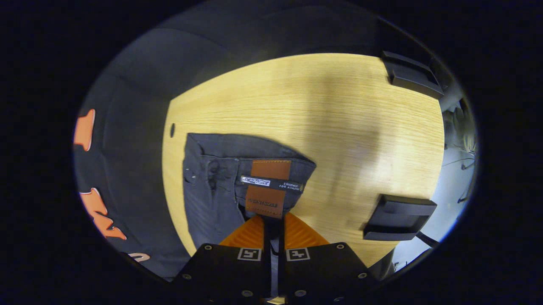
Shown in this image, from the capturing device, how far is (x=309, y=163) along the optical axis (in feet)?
0.467

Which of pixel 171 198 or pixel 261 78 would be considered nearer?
pixel 261 78

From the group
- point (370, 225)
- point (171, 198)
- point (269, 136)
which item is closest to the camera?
point (370, 225)

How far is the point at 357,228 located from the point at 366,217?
0.020 metres

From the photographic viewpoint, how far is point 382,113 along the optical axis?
105 millimetres

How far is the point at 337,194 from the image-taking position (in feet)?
0.441

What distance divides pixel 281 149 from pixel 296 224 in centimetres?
9.7

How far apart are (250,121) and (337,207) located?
0.178 m

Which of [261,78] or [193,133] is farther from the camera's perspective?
[193,133]

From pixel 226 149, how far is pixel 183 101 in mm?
354

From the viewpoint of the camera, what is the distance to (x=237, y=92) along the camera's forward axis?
0.717 feet

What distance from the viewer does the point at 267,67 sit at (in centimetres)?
18.4

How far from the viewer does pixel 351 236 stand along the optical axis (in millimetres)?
119

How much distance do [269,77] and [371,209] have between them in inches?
9.71

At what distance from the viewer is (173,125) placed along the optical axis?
39.7cm

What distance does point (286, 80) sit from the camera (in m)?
0.166

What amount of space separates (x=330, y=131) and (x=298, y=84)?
0.085 meters

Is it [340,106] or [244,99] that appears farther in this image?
[244,99]

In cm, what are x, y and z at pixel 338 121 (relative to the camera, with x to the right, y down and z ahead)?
(7.3, -4.3, 13.4)

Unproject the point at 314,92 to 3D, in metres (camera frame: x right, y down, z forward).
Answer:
(0.053, -0.089, 0.146)

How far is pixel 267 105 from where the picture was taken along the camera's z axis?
0.182 meters

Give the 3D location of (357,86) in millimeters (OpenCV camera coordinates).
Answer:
(101, -93, 117)

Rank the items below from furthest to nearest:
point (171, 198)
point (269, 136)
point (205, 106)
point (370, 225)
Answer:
point (171, 198)
point (205, 106)
point (269, 136)
point (370, 225)
